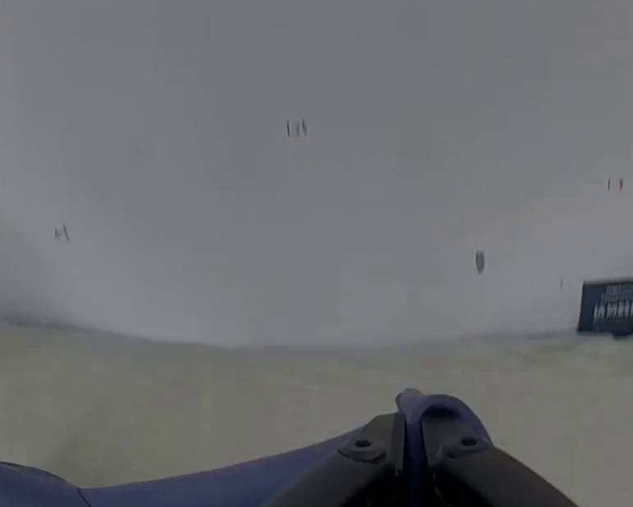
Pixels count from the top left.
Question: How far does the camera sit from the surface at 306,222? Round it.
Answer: 90cm

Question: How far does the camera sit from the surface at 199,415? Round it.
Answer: 83cm

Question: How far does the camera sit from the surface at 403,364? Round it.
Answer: 88cm

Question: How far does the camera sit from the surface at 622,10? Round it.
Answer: 62cm

